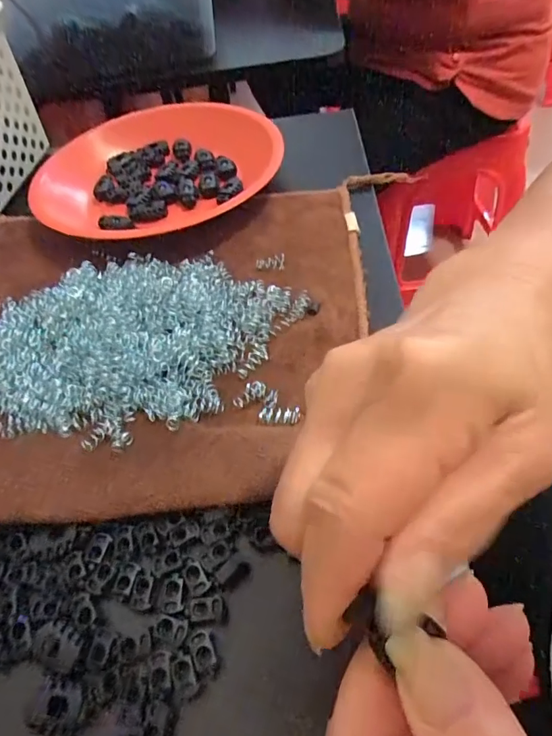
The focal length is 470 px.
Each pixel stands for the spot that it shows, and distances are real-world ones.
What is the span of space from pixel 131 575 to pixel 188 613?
31mm

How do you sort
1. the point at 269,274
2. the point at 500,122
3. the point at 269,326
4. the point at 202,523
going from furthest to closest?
the point at 500,122
the point at 269,274
the point at 269,326
the point at 202,523

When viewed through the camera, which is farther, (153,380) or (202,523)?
(153,380)

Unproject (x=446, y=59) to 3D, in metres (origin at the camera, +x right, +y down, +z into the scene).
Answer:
(0.267, -0.484, 0.731)

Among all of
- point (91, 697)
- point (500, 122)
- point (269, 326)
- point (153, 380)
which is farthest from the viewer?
point (500, 122)

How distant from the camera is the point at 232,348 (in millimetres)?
264

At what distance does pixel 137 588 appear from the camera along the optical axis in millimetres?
194

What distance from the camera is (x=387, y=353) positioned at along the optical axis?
0.405 feet

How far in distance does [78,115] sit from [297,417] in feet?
1.877

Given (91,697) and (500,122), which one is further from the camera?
(500,122)

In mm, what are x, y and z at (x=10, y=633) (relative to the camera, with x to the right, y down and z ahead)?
(-108, 108, 190)

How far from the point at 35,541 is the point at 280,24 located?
2.719 feet

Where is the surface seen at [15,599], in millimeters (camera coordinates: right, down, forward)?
(-110, 98, 197)

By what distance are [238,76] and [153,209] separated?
1.077ft

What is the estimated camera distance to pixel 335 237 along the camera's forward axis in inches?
12.58

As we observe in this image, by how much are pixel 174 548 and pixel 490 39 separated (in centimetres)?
87.3

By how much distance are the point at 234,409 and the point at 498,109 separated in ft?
2.698

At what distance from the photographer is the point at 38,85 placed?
57.0 centimetres

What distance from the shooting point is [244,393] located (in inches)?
9.68

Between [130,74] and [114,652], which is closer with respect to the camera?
[114,652]

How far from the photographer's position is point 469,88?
0.752 metres

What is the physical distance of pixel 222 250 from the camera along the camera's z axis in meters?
0.318

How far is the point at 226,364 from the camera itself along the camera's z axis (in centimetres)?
25.9
